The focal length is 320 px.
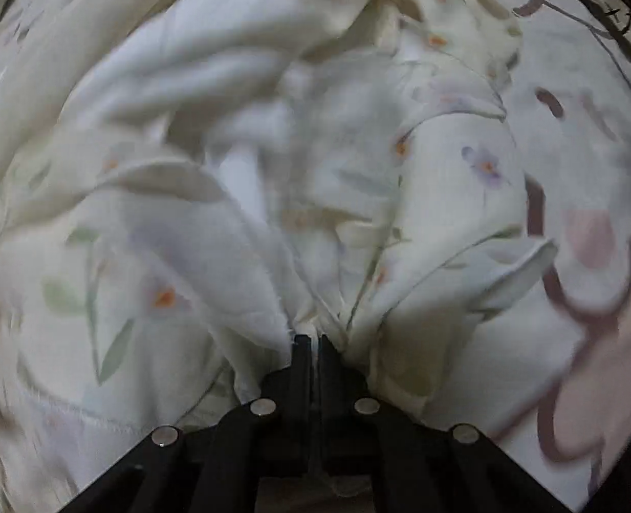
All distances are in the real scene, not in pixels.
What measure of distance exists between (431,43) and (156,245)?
0.576 feet

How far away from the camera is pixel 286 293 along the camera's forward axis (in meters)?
0.11

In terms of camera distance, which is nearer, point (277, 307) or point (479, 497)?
point (479, 497)

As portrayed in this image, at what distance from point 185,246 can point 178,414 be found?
0.202 feet

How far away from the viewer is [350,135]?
0.13m

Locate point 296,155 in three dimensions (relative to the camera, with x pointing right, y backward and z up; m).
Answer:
(-0.008, -0.128, 0.042)

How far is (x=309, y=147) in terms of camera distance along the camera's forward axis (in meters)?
0.13

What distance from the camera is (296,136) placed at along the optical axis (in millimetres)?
130

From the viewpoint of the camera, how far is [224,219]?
0.375 ft

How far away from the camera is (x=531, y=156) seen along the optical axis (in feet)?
0.45

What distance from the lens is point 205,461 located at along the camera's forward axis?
0.193 feet

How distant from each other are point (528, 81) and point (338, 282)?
183mm

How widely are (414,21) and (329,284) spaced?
16.4 centimetres

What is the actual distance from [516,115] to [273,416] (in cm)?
19.1

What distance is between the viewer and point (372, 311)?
10.5 cm

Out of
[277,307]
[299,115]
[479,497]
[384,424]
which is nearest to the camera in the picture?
[479,497]

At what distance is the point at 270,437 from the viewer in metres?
0.07

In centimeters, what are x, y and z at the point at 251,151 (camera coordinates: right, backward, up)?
(-2.7, -12.6, 4.4)

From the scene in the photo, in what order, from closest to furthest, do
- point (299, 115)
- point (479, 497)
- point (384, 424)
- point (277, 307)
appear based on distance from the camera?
point (479, 497)
point (384, 424)
point (277, 307)
point (299, 115)

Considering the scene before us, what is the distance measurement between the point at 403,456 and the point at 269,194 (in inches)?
4.02

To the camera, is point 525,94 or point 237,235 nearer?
point 237,235

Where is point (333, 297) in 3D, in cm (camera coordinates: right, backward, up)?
(0.7, -11.5, -1.5)

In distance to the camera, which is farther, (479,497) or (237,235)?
(237,235)
